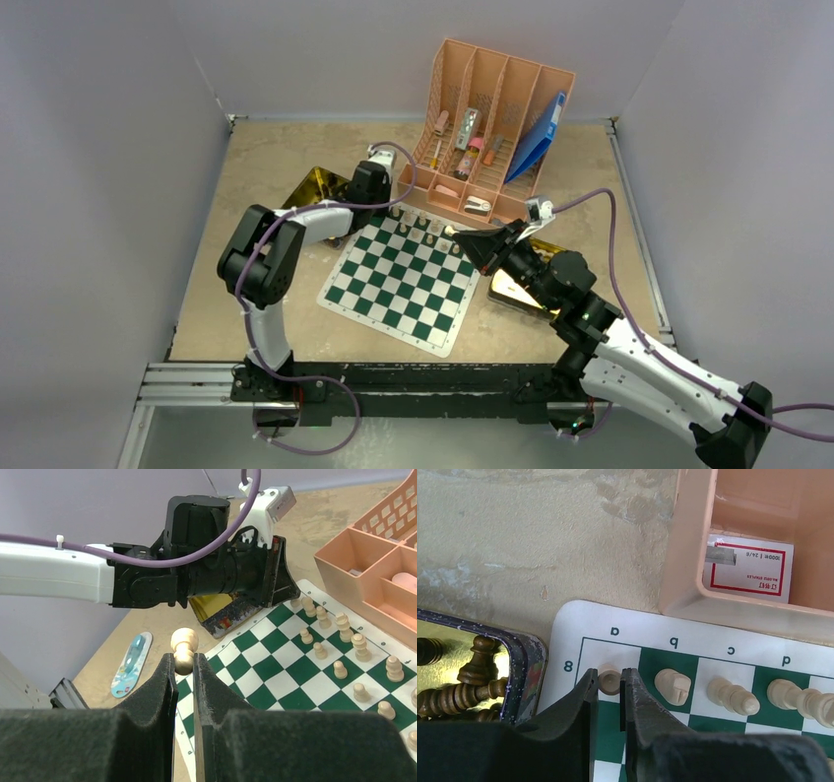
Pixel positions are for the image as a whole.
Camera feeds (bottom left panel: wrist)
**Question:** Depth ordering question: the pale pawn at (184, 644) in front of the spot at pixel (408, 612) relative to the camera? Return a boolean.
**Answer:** true

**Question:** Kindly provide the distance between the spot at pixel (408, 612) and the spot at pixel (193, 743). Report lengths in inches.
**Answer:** Somewhere around 13.6 inches.

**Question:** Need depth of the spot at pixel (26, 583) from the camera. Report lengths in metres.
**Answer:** About 0.284 metres from the camera.

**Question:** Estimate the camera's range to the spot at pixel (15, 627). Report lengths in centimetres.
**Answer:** The spot at pixel (15, 627) sits about 63.9 centimetres away.

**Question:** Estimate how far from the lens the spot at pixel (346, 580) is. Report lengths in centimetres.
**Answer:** The depth is 38.3 centimetres.

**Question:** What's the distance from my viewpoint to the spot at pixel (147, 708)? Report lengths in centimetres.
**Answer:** About 7.6 centimetres.

